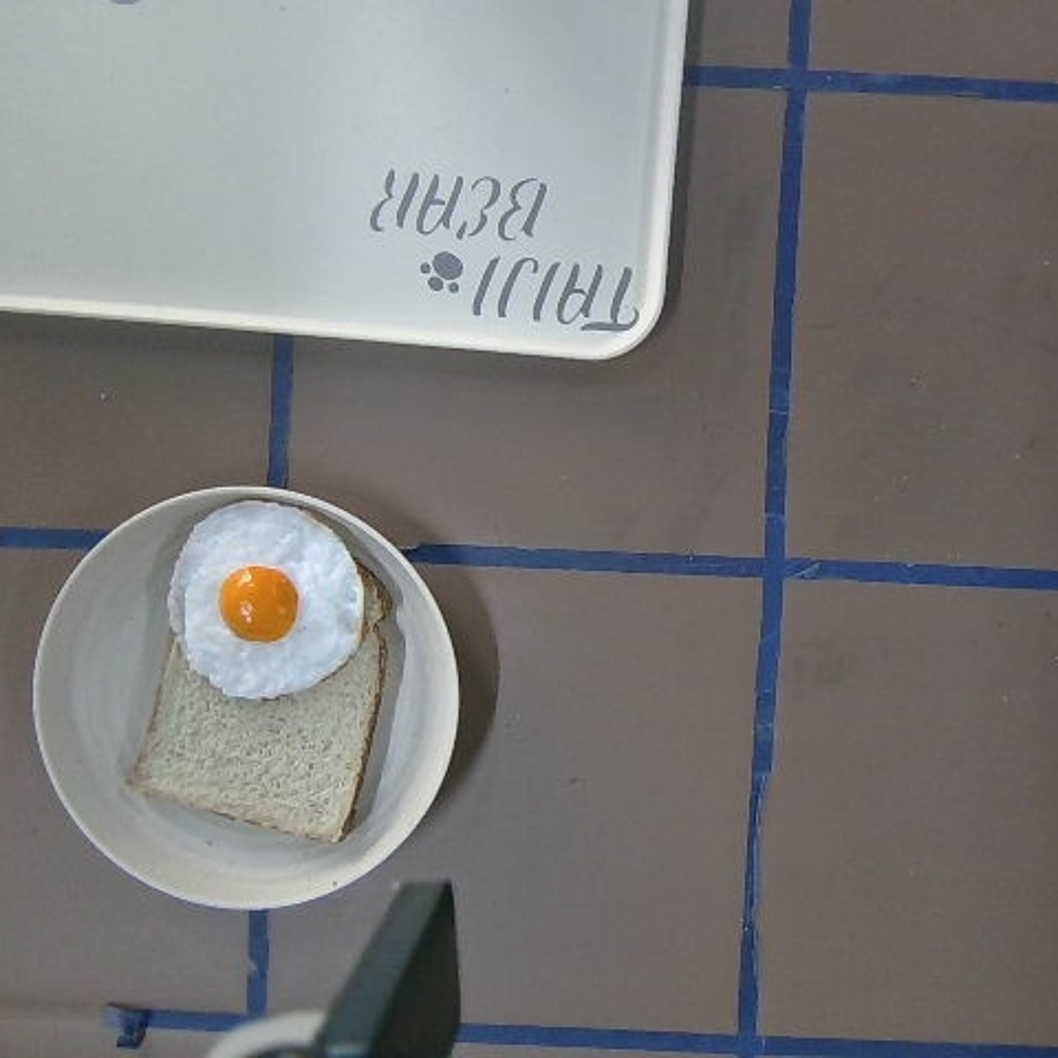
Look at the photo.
Any idea how wide the plate at column 104, row 640 is?
[a] 472 millimeters [b] 305 millimeters [c] 197 millimeters [d] 730 millimeters
c
Give your best guess for how wide the fried egg is.
[a] 140 millimeters [b] 92 millimeters [c] 214 millimeters
b
